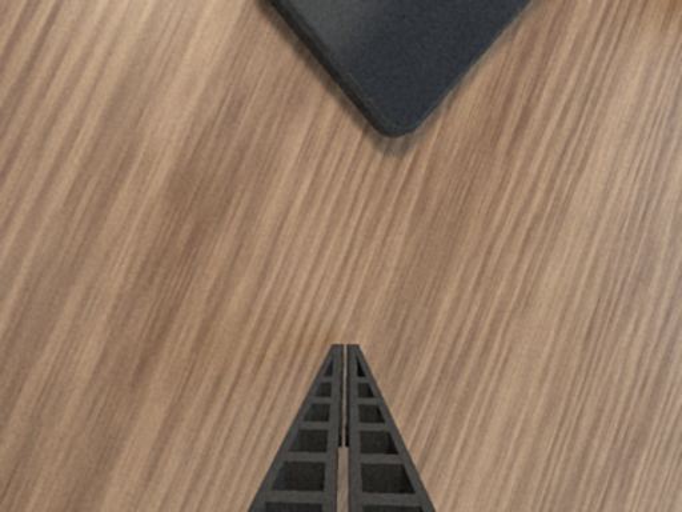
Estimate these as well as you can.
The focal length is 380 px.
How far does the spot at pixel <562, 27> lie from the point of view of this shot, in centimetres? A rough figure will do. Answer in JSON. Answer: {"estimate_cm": 15}
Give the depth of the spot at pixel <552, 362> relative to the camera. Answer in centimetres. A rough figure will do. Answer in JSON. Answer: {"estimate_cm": 16}
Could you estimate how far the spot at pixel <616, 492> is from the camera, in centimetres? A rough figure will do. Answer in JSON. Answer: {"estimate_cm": 19}
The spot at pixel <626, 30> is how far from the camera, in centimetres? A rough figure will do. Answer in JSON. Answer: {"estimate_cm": 16}
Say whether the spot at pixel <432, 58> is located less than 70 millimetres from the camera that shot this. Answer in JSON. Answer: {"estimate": false}
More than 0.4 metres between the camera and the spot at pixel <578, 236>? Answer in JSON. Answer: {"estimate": false}
